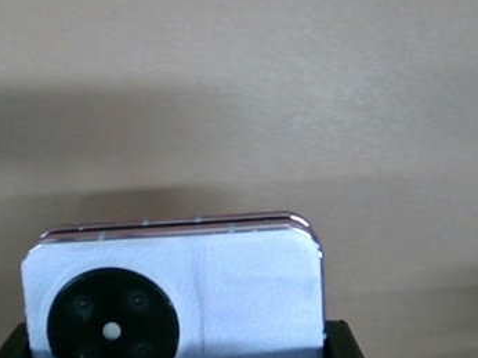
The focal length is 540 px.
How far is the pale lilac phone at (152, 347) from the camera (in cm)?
13.2
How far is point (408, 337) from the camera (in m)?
0.23
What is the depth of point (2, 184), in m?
0.21
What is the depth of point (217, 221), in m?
0.14
